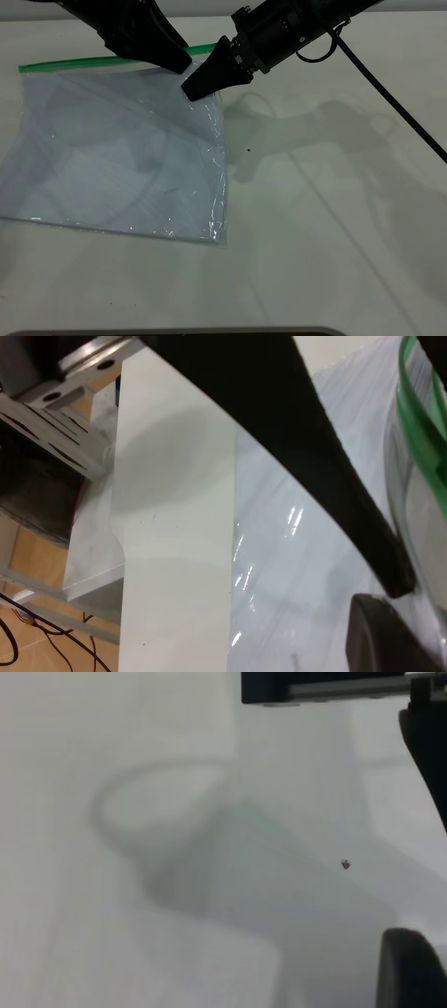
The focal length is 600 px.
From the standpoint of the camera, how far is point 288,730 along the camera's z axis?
307mm

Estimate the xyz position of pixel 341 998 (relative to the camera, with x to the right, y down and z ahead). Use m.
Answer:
(0.051, 0.069, 0.260)

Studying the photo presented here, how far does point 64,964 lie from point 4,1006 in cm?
2.7

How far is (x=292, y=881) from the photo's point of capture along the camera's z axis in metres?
0.276

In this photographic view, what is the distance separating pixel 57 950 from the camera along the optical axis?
0.831 feet

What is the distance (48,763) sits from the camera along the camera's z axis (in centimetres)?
28.5

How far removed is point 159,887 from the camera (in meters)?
0.268

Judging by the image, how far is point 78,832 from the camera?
274mm

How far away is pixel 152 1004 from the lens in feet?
0.819

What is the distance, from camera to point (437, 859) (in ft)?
0.950

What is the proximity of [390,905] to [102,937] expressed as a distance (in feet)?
0.427

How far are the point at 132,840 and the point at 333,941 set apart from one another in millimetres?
101

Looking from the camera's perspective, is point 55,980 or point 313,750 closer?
point 55,980

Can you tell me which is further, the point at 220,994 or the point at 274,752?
the point at 274,752

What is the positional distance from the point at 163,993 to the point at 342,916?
86 millimetres

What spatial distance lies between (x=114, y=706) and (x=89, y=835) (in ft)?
0.230

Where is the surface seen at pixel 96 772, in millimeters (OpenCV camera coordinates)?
(-59, -31, 286)

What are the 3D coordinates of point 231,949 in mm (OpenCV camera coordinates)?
(3, 47, 262)

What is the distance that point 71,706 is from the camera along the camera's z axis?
298mm

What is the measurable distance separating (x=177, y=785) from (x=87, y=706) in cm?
6.1
